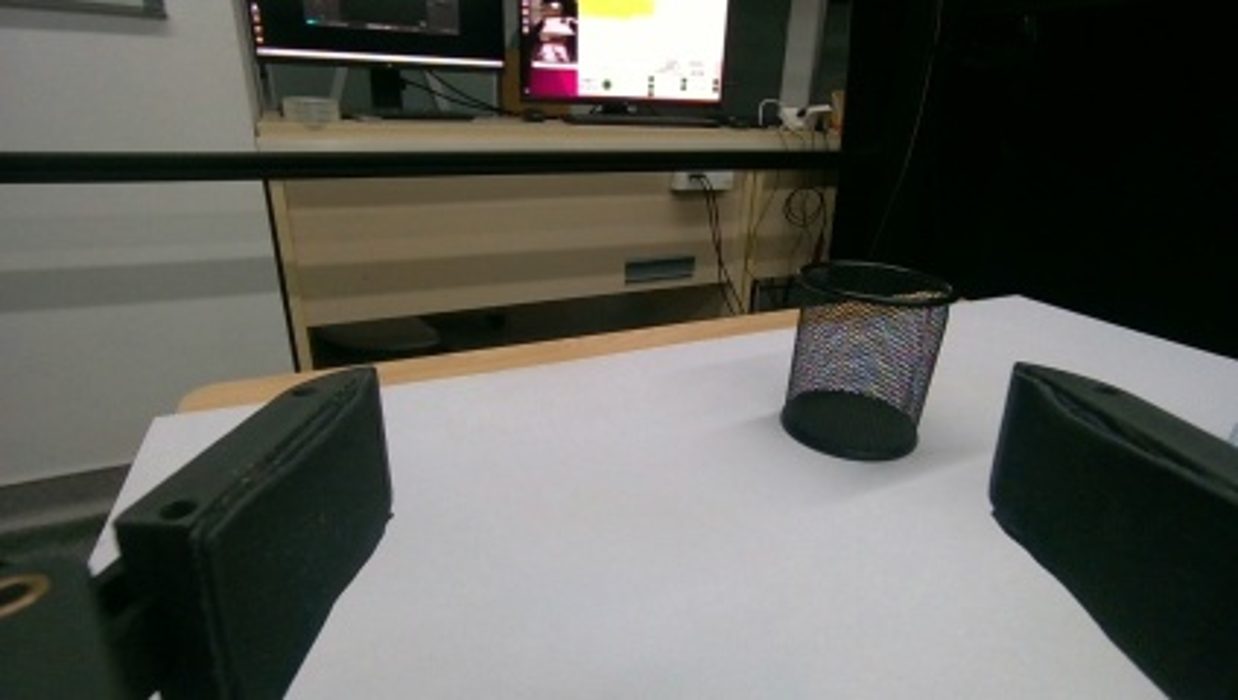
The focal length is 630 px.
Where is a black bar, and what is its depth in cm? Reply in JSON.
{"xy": [36, 167], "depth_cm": 84.1}
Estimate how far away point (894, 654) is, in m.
0.232
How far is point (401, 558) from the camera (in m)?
0.270
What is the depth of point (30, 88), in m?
1.033
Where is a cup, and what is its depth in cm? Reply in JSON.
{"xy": [874, 307], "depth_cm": 33.0}
